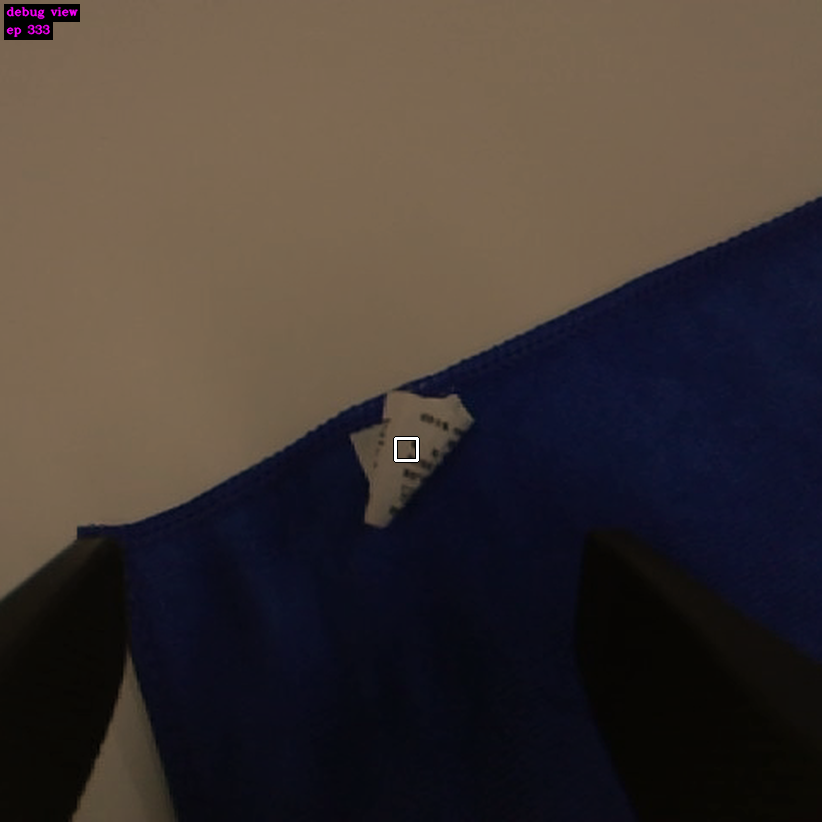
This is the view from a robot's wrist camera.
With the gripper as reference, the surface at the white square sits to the right.
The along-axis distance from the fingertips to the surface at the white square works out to five centimetres.
